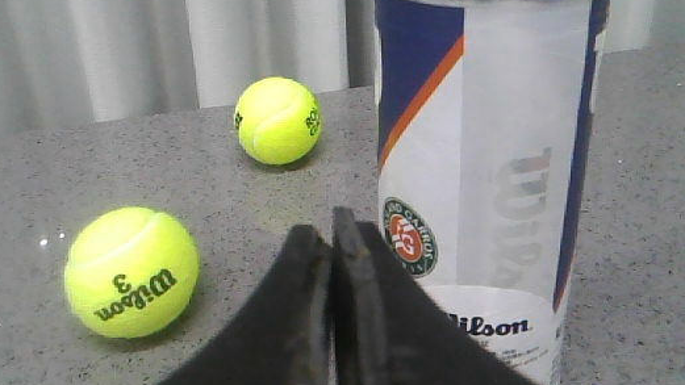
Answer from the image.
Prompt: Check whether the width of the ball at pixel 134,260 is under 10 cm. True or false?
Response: True

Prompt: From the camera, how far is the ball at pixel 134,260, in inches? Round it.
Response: 13 in

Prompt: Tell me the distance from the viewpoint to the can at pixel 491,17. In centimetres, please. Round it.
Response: 18 cm

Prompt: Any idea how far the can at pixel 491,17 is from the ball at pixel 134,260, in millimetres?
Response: 222 mm

